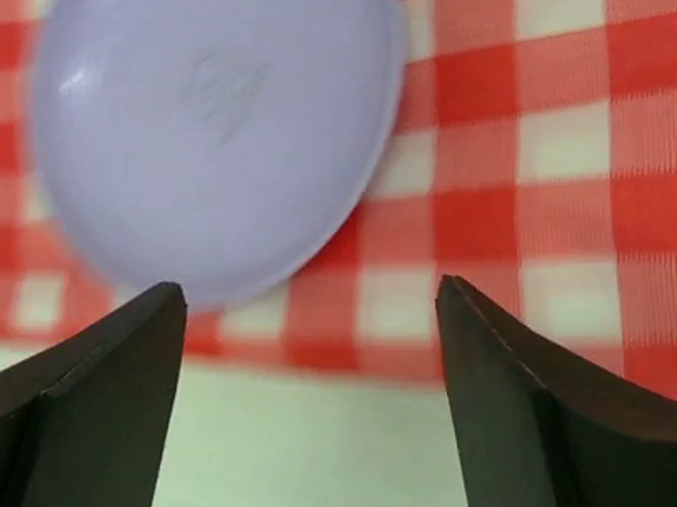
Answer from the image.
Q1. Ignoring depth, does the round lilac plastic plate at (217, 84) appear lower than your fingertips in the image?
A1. no

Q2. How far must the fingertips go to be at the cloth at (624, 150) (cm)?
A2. 13.2 centimetres

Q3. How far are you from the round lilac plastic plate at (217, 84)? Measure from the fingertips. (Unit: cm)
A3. 18.3 centimetres

